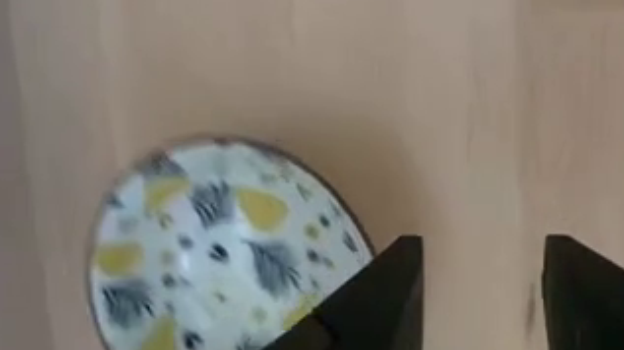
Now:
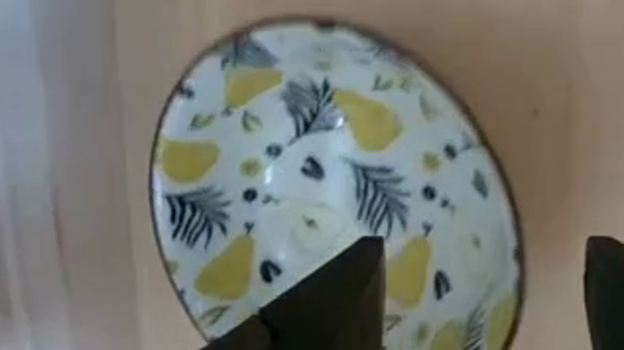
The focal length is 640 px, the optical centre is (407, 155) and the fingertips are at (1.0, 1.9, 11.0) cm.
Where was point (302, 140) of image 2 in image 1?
[208, 231]
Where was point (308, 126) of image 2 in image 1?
[211, 219]
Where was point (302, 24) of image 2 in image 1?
[206, 143]
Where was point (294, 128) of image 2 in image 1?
[201, 222]
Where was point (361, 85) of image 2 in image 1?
[251, 182]
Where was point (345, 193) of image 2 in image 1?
[247, 268]
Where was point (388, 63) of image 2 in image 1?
[270, 163]
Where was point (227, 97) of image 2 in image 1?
[147, 204]
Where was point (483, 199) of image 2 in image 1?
[353, 253]
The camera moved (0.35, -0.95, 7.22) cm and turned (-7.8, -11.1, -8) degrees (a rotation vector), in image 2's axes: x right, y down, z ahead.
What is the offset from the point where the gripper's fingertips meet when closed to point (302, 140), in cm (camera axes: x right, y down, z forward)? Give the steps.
Same point in image 1: (208, 231)
Lens distortion: small
Corrected for the turn = (208, 231) rotated by (7.8, 11.1, 8) degrees = (336, 124)
Disparity in x = 336 − 302 = 34 px
Pixels from centre = 336 − 407 = -71 px
Depth = (focal length × move right − pixels from centre × move ahead) ÷ disparity = (640 × 0.35 − (-71) × 7.22) ÷ 34 = (224 − (-512.62)) ÷ 34 = 736.62 ÷ 34 = 21.7 cm
Right of the camera = (x − centre x) × depth ÷ focal length = (302 − 407) × 21.7 ÷ 640 = -3.6 cm
Down from the camera = (y − centre y) × depth ÷ focal length = (140 − 155) × 21.7 ÷ 640 = -0.5 cm
From the fingertips = (right, down, depth) − fingertips = (-3.6, -0.5, 21.7) − (1.0, 1.9, 11.0) = (-4.6, -2.4, 10.7) cm
Between the fingers? no
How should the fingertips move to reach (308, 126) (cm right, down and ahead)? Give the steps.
Same point in image 1: (211, 219)
Lens distortion: small
Corrected for the turn = (211, 219) rotated by (7.8, 11.1, 8) degrees = (340, 113)
Disparity in x = 340 − 308 = 32 px
Pixels from centre = 340 − 407 = -67 px
Depth = (focal length × move right − pixels from centre × move ahead) ÷ disparity = (640 × 0.35 − (-67) × 7.22) ÷ 32 = (224 − (-483.74)) ÷ 32 = 707.74 ÷ 32 = 22.1 cm
Right of the camera = (x − centre x) × depth ÷ focal length = (308 − 407) × 22.1 ÷ 640 = -3.4 cm
Down from the camera = (y − centre y) × depth ÷ focal length = (126 − 155) × 22.1 ÷ 640 = -1.0 cm
From the fingertips = (right, down, depth) − fingertips = (-3.4, -1.0, 22.1) − (1.0, 1.9, 11.0) = (-4.4, -2.9, 11.1) cm
Between the fingers? no
